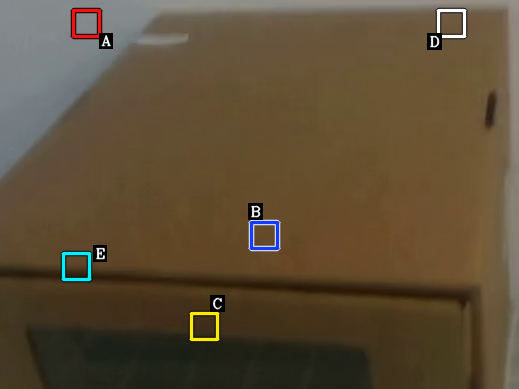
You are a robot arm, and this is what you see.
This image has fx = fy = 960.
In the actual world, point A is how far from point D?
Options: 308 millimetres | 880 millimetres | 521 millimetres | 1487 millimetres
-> 308 millimetres
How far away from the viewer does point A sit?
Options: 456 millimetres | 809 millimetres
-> 809 millimetres
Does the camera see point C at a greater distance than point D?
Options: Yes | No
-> No
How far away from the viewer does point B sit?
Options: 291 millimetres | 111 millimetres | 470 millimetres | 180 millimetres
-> 470 millimetres
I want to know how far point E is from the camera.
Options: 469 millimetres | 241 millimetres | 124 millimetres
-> 469 millimetres
